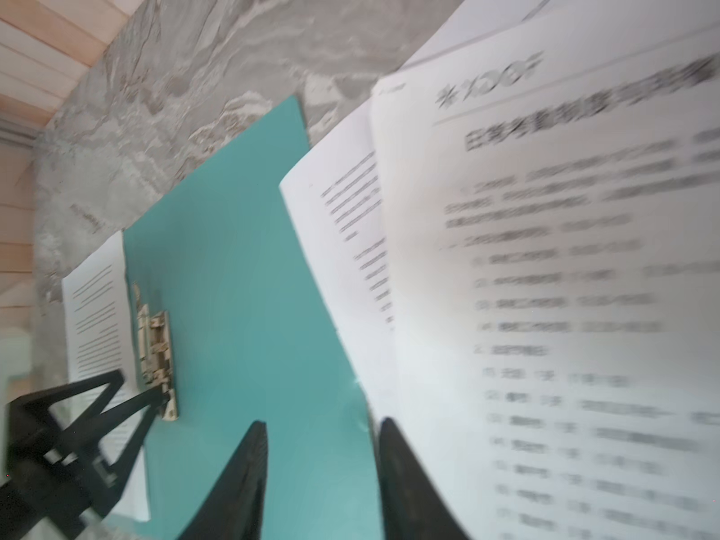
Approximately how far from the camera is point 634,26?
136 mm

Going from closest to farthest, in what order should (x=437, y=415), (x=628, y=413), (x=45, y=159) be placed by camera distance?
(x=628, y=413) → (x=437, y=415) → (x=45, y=159)

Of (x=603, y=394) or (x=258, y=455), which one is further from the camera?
(x=603, y=394)

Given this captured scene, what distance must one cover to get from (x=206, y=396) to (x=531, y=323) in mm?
243

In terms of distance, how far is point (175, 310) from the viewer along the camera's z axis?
27.0 centimetres

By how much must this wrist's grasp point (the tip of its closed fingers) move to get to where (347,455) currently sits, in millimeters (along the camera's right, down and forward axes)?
(6, 56, 90)

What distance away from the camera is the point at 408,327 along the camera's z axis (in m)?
0.172

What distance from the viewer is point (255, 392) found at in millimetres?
219

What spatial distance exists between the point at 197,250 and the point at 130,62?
0.895 ft

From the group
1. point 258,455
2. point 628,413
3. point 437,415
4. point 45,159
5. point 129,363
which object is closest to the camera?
point 258,455

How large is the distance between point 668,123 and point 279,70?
0.711ft

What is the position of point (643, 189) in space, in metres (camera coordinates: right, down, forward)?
(0.107, -0.029, 0.133)

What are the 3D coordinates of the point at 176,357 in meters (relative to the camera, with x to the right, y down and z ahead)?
(-0.177, 0.079, 0.268)

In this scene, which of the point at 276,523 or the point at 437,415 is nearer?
the point at 437,415

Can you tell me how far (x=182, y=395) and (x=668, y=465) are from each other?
1.016 ft

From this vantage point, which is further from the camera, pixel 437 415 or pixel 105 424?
pixel 105 424

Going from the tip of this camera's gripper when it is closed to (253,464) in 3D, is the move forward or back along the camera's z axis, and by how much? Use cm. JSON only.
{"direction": "back", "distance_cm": 2.2}

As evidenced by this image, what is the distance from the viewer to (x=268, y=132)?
8.68 inches

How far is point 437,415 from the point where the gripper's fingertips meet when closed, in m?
0.091

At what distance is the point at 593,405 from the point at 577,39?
0.472ft

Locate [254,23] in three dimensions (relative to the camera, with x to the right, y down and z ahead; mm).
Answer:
(-88, -190, 235)

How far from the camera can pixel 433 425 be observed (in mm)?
165

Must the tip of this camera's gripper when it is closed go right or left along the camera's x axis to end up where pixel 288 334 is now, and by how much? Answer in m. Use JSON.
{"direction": "left", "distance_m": 0.037}

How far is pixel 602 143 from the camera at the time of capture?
139mm

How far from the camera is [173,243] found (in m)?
0.275

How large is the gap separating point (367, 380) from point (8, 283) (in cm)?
78.7

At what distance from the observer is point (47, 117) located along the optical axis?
51.1cm
